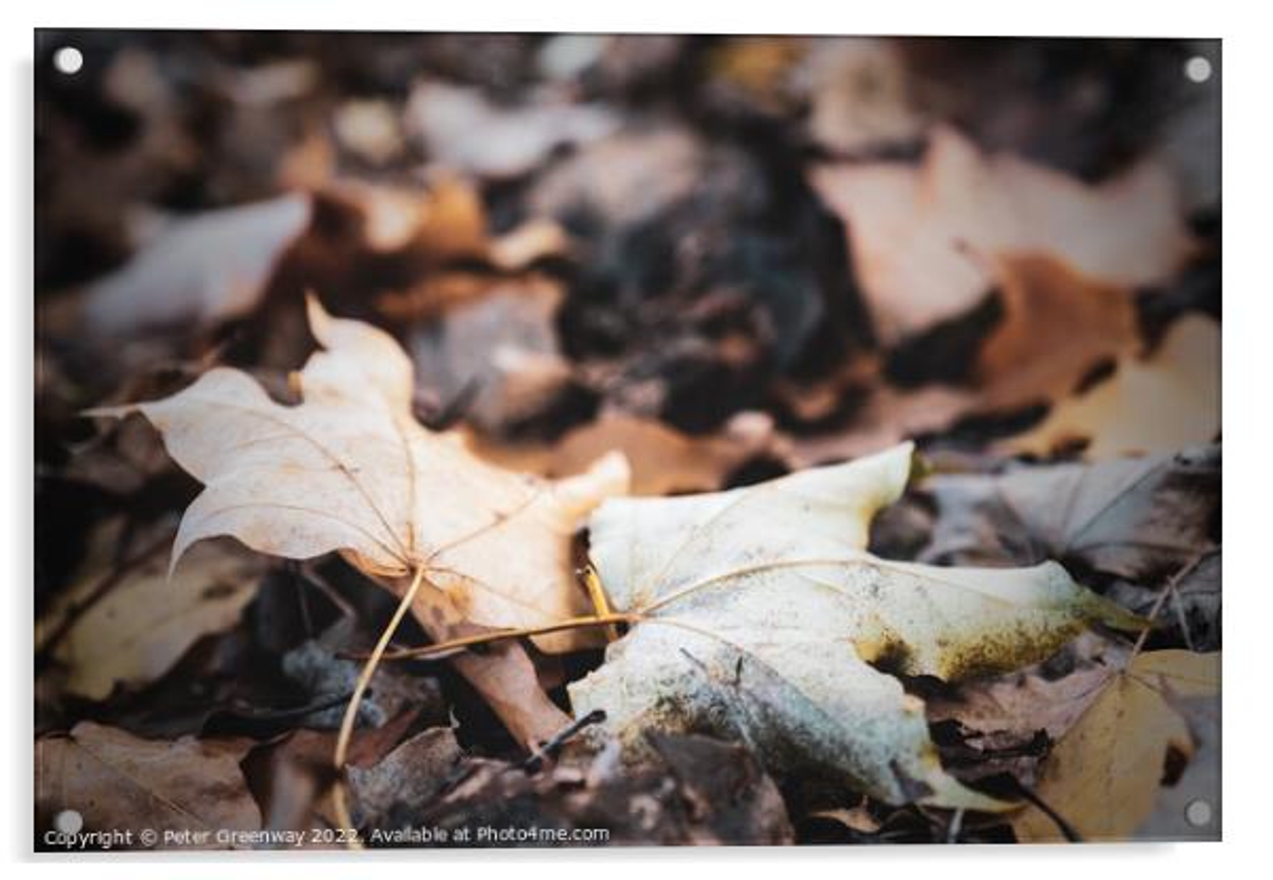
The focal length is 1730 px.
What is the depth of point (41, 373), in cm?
37.1
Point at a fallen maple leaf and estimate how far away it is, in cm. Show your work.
Position in the image: (808, 627)
Edges: (610, 601), (1138, 622)
Size in the image = sqrt((1138 - 610)**2 + (622 - 601)**2) = 528 px
True size ~ 10.9 cm
Depth = focal length * true size / size in the image = 1730 * 10.9 / 528 = 35.7 cm
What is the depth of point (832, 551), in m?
0.36
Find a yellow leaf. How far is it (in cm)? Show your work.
Position in the image: (377, 485)
Edges: (111, 413), (584, 595)
Size in the image = sqrt((584 - 111)**2 + (595 - 413)**2) = 507 px
True size ~ 10.6 cm
Depth = focal length * true size / size in the image = 1730 * 10.6 / 507 = 36.2 cm
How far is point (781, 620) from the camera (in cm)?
35.6
